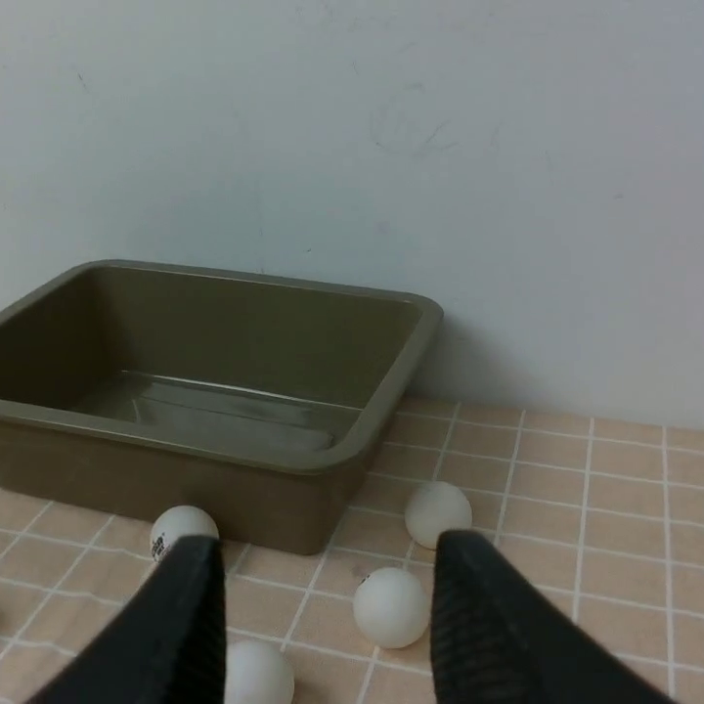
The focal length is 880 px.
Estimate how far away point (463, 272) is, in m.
0.637
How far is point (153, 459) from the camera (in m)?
0.516
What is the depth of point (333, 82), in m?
0.598
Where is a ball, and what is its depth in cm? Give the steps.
Pixel: (390, 599)
Endpoints: (371, 573), (409, 643)
Span in the image = √((409 − 371)² + (643 − 573)²) = 80 px
Physical span ≈ 4.0 cm
Depth = focal length × physical span ÷ span in the image = 880 × 4.0 ÷ 80 = 44.0 cm
